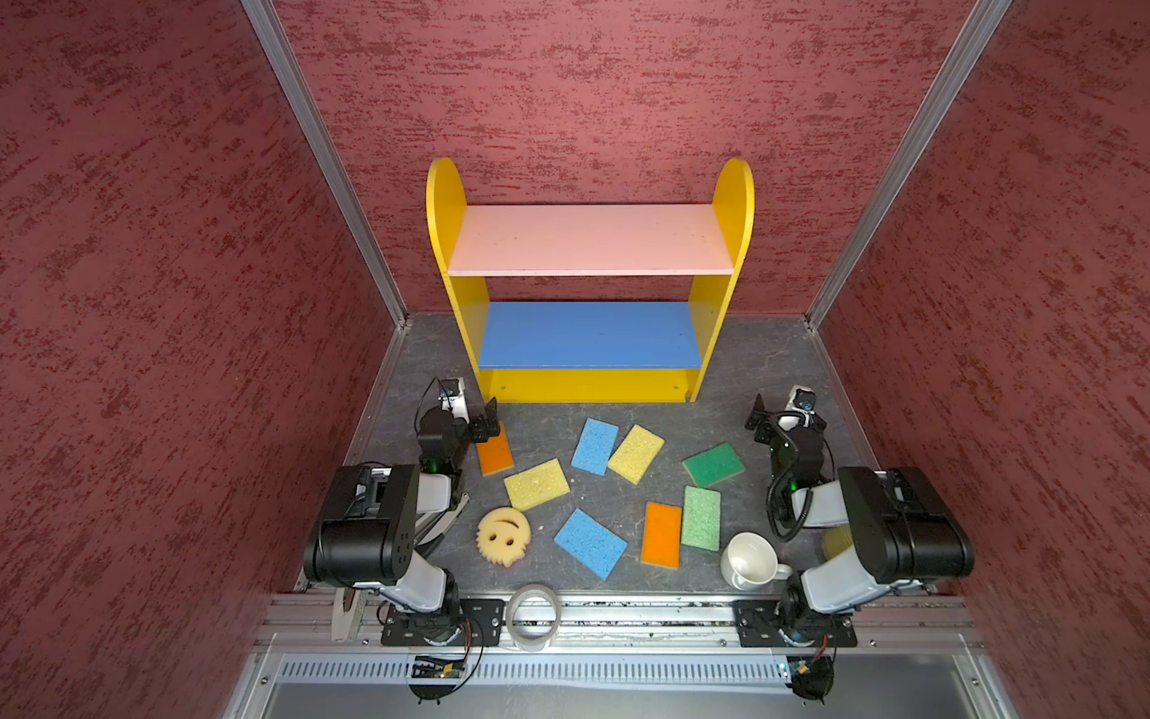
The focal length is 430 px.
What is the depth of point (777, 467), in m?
0.78
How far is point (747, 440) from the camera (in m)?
0.99
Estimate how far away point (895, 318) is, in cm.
96.3
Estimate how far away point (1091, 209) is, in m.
0.59
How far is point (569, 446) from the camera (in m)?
0.97
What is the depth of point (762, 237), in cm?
106.8
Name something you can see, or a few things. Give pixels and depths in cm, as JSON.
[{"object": "orange sponge", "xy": [662, 529], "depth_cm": 85.0}, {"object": "yellow smiley face sponge", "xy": [506, 528], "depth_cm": 82.7}]
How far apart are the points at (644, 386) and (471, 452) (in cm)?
43.4
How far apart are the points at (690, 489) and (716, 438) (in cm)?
15.4
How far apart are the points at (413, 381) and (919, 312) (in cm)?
115.1
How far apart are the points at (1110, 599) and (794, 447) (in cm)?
41.0
